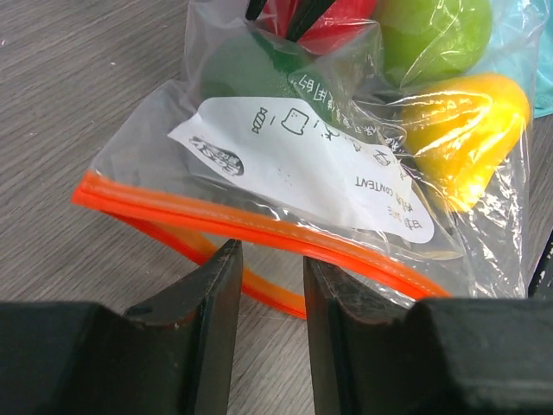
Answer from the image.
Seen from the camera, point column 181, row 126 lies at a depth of 15 cm.
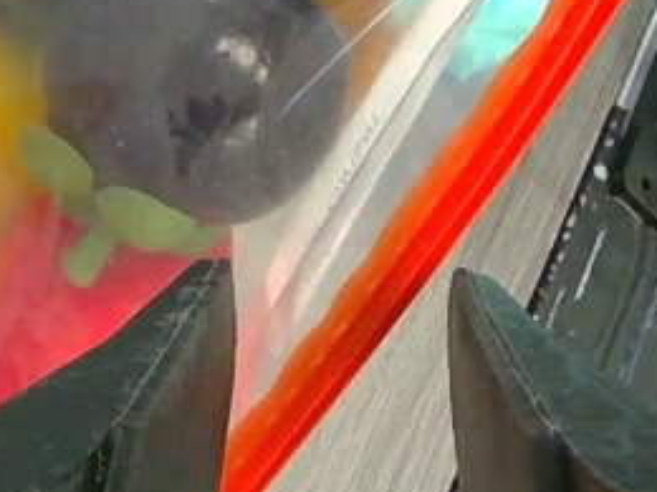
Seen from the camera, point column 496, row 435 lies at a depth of 10 cm.
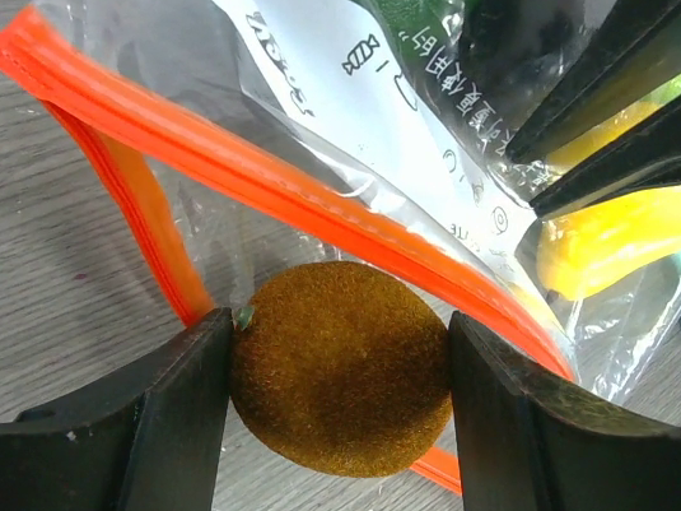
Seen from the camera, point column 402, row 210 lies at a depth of 12 cm.
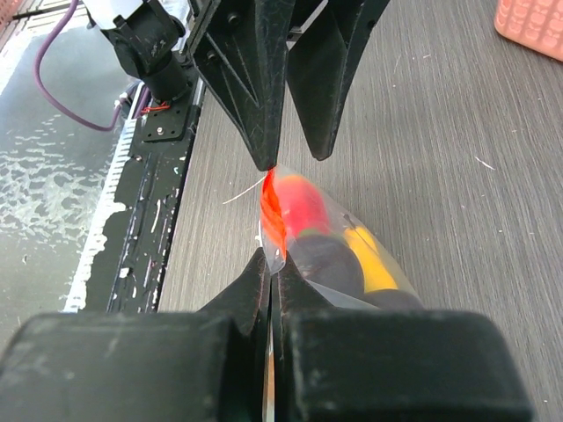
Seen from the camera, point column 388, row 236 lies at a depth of 38 cm.
